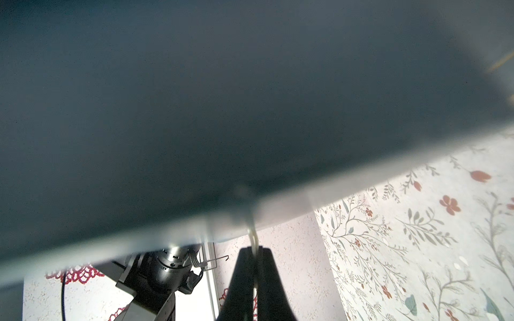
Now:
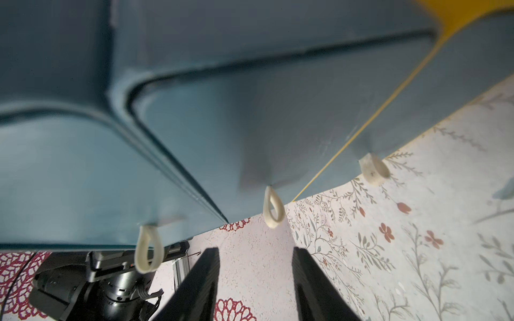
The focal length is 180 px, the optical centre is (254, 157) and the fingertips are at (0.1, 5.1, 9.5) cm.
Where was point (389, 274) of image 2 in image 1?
[448, 248]
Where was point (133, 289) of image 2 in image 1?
[186, 257]
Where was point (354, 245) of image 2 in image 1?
[401, 222]
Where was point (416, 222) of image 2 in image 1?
[497, 190]
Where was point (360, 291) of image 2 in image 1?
[403, 269]
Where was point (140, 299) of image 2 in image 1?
[190, 267]
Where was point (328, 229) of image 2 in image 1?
[366, 209]
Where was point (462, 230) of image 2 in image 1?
out of view
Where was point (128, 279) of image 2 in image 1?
[181, 247]
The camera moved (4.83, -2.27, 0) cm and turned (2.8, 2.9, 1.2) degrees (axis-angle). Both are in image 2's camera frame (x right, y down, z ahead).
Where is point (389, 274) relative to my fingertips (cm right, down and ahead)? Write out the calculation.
Same point in image 1: (448, 248)
Lens distortion: small
With the camera's turn undone = (448, 248) rotated by (-2.8, -2.9, -1.2) degrees = (436, 250)
Disparity in x = 436 − 389 = 47 px
Pixels from centre = 436 − 254 = 182 px
Depth = (focal length × move right − pixels from centre × move ahead) ÷ disparity = (180 × 4.83 − 182 × 0) ÷ 47 = (869.4 − 0) ÷ 47 = 869.4 ÷ 47 = 18.5 cm
Right of the camera ≈ 13.9 cm
Down from the camera ≈ 11.3 cm
Offset = (right, down, depth) − fingertips = (13.9, 11.3, 18.5) − (0.1, 5.1, 9.5) = (13.8, 6.2, 9.0) cm
If I closed now, would that point be between the fingertips? no
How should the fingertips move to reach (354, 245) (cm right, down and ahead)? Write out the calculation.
Same point in image 1: (401, 222)
Lens distortion: small
With the camera's turn undone = (401, 222) rotated by (-2.8, -2.9, -1.2) degrees = (390, 226)
Disparity in x = 390 − 354 = 36 px
Pixels from centre = 390 − 254 = 136 px
Depth = (focal length × move right − pixels from centre × move ahead) ÷ disparity = (180 × 4.83 − 136 × 0) ÷ 36 = (869.4 − 0) ÷ 36 = 869.4 ÷ 36 = 24.1 cm
Right of the camera ≈ 13.4 cm
Down from the camera ≈ 11.0 cm
Offset = (right, down, depth) − fingertips = (13.4, 11.0, 24.1) − (0.1, 5.1, 9.5) = (13.3, 5.9, 14.6) cm
If I closed now, would that point be between the fingertips? no
